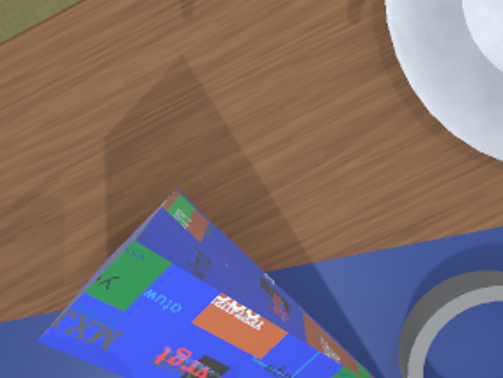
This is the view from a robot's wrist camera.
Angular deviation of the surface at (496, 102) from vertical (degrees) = 71
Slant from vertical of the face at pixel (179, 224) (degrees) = 0
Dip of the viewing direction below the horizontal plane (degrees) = 79
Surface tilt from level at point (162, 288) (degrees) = 31
